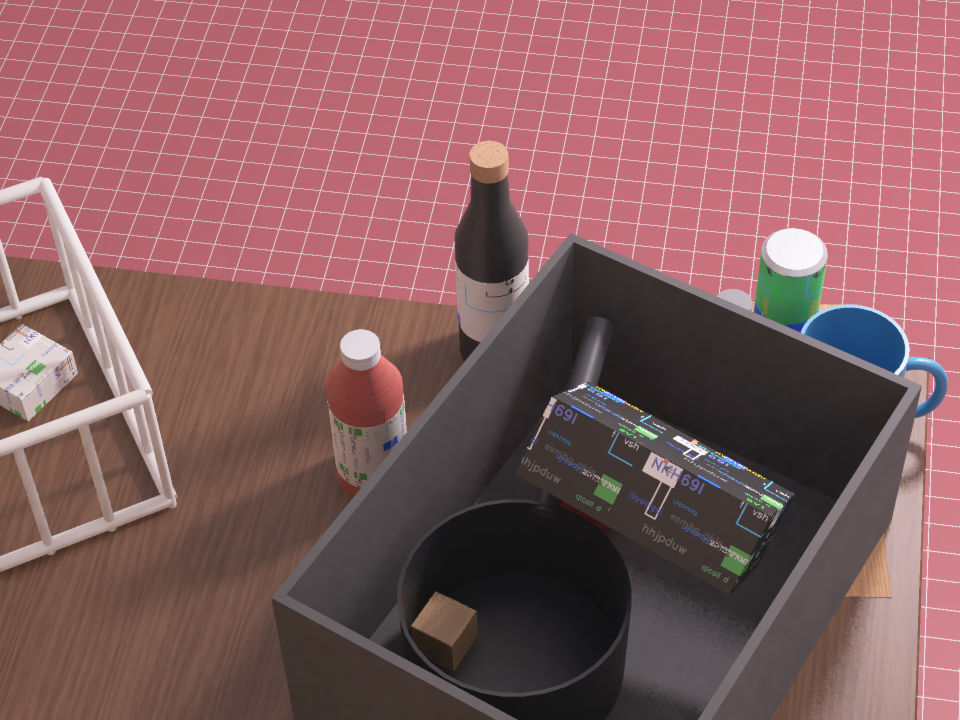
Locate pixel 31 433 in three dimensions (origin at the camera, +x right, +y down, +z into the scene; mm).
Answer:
(-334, 55, 1510)

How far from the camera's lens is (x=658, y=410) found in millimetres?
1681

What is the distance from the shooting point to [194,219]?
8.957ft

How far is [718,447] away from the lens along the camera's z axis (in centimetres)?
166.6

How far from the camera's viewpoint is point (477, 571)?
157.6 cm

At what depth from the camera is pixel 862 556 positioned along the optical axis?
1.568 metres

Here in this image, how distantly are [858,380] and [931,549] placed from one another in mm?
903

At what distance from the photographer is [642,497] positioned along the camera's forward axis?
4.663 ft

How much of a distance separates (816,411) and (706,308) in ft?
0.386

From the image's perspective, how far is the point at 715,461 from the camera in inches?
57.78

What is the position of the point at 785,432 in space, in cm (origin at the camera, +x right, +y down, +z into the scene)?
(24.2, 5.7, 160.6)

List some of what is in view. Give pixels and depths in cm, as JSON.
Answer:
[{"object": "pot", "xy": [529, 595], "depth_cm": 157.3}]

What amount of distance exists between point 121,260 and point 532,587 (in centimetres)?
126.0

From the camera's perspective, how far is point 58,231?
1.728 metres

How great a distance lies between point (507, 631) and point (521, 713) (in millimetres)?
129

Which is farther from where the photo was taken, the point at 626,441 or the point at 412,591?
the point at 412,591

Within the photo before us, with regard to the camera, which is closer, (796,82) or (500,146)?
(500,146)
